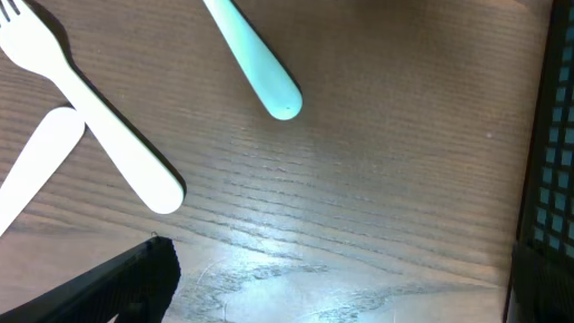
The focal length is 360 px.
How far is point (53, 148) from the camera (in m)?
0.210
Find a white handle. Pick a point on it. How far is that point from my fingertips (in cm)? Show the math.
Where the fingertips would meet: at (337, 257), depth ≈ 9.5 cm
White handle: at (55, 138), depth ≈ 21.0 cm
Ahead = object depth − fingertip depth = 21.0 − 9.5 = 11.5 cm
Right of the fingertips ≈ -16.7 cm
Down from the fingertips ≈ -2.9 cm
Straight-line distance = √(ahead² + right² + down²) = √(11.5² + (-16.7)² + (-2.9)²) = 20.5 cm
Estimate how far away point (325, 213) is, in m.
0.228
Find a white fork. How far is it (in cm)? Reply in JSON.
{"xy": [25, 38], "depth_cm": 20.3}
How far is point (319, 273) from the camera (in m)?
0.229
